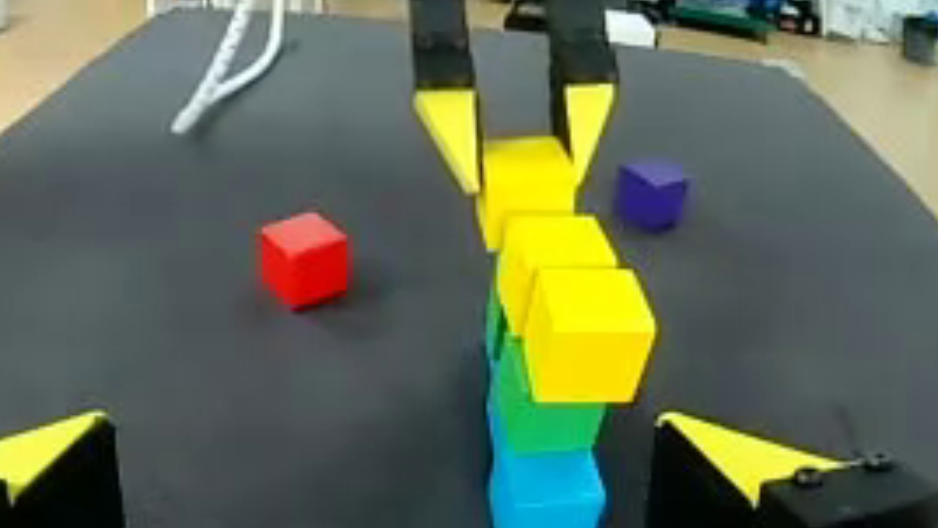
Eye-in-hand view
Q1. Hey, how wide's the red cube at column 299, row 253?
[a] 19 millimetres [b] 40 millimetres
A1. b

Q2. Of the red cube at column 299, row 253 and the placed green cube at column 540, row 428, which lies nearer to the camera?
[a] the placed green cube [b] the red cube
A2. a

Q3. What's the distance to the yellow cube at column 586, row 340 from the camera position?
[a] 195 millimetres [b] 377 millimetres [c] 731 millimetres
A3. a

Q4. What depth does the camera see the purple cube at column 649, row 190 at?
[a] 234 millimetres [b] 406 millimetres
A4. b

